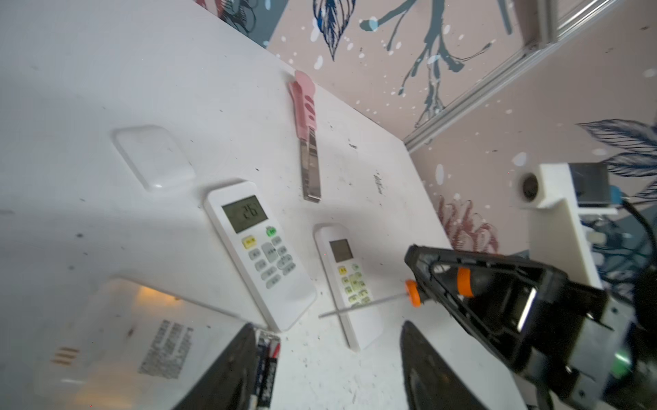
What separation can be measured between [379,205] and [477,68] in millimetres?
509

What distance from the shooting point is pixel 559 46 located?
58.1 cm

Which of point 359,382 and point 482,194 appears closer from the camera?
point 359,382

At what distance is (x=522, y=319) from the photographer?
0.473 ft

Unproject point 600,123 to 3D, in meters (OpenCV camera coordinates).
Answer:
(0.611, -0.159, 0.513)

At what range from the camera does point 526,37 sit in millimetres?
592

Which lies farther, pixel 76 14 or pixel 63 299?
pixel 76 14

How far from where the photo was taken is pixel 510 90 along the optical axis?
25.38 inches

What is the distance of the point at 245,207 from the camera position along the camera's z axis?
0.721 feet

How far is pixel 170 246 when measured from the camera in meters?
0.176

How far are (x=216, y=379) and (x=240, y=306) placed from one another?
0.136 metres

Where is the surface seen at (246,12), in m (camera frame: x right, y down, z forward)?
(-0.141, -0.306, 0.402)

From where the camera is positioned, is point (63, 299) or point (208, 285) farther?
point (208, 285)

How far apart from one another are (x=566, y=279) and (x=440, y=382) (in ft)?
0.468

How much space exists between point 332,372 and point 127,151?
0.252 meters

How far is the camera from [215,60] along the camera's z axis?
0.311 metres

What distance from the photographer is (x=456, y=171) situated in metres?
0.721
